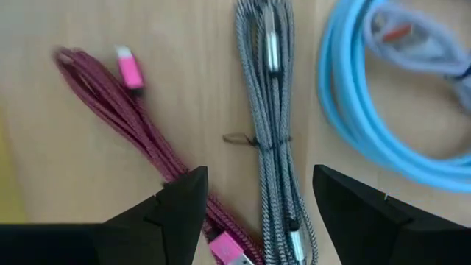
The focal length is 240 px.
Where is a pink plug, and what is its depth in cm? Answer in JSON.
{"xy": [126, 59], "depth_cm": 13.1}
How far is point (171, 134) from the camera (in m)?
0.142
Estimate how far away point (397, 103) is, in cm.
14.4
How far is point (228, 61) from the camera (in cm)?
13.9
